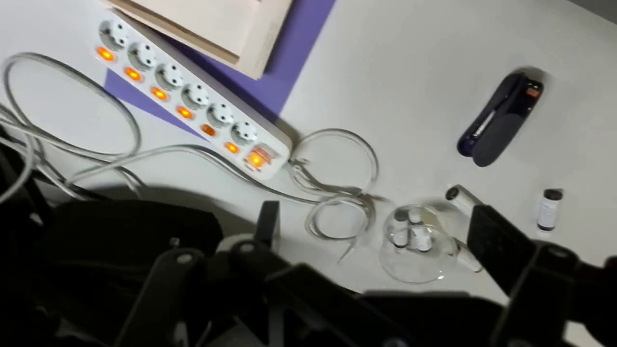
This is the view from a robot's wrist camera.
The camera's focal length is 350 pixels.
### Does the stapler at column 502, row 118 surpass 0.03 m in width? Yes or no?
yes

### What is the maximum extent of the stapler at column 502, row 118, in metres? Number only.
0.147

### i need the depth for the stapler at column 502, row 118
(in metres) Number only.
0.454

